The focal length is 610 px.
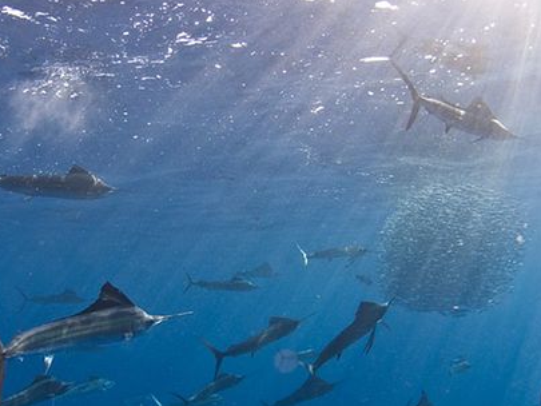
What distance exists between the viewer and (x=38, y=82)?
17.1 m

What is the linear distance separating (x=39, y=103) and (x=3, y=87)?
1.45m

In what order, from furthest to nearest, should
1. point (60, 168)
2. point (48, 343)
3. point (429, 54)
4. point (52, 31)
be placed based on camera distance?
point (60, 168) > point (429, 54) > point (52, 31) > point (48, 343)

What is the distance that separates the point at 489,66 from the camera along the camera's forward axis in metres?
18.6

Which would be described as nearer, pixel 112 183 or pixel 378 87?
pixel 378 87

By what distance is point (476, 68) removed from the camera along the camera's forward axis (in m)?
18.2

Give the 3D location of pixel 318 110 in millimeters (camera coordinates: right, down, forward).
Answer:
(1566, -3125, 21090)

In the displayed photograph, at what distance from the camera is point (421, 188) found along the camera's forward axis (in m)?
34.0

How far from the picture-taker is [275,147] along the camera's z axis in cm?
2510

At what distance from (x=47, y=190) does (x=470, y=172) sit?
86.5 ft

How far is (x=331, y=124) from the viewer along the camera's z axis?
74.6 ft

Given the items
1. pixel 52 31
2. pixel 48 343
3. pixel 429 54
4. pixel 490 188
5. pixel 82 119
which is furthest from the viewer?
pixel 490 188

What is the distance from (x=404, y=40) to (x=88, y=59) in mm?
8218

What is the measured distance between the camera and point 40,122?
65.8 ft

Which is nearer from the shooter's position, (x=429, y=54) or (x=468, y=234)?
(x=429, y=54)

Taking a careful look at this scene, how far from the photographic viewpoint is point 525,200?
1598 inches

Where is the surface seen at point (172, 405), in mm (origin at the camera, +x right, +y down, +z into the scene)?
(-2311, 4790, 14255)

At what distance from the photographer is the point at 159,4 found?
1382 centimetres

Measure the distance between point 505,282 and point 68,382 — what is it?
25612 millimetres

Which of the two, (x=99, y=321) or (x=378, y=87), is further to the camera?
(x=378, y=87)

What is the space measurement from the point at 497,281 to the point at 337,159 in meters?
8.63

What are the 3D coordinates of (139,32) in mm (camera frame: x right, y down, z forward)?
(-3250, -4223, 14941)

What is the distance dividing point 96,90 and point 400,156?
14485mm
